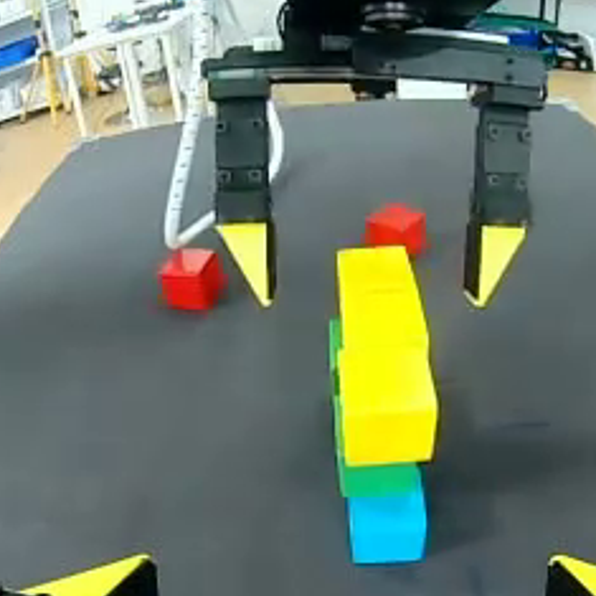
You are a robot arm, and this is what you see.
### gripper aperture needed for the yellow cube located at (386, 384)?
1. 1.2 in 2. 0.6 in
1

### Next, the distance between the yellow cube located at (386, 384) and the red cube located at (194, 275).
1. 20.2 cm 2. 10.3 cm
1

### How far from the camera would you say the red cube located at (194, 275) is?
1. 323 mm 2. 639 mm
1

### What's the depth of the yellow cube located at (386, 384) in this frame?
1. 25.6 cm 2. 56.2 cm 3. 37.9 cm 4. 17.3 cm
4

